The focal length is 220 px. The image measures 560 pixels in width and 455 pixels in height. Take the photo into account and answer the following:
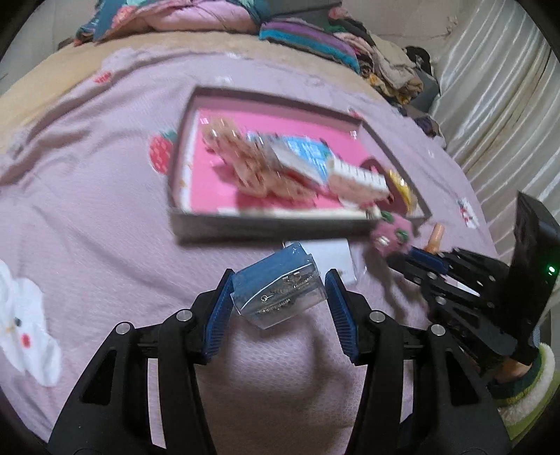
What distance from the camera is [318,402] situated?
11.7 centimetres

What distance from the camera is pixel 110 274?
12.0 cm

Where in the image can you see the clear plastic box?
[280,292]

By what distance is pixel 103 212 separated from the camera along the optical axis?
0.142 m

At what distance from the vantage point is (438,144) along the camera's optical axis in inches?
48.64

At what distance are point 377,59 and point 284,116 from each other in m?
1.635

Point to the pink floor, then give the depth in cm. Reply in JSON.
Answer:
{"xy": [224, 197], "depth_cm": 19.3}

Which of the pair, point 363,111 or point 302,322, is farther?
point 363,111

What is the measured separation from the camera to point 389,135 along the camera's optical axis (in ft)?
1.429

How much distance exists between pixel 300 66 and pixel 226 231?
0.729 m

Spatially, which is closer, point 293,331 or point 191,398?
point 191,398

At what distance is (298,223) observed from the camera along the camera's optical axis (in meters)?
0.166

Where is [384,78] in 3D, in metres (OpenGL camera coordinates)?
(0.846, 1.164, -1.303)

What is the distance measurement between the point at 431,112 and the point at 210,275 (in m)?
2.180

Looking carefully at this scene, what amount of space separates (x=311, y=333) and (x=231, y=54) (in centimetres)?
64.7

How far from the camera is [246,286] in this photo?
10.4 centimetres

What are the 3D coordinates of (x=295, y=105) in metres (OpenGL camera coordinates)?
(0.025, 0.188, -0.308)

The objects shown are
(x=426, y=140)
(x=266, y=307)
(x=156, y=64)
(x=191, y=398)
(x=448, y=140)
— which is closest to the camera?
(x=191, y=398)

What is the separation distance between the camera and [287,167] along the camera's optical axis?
0.638 feet
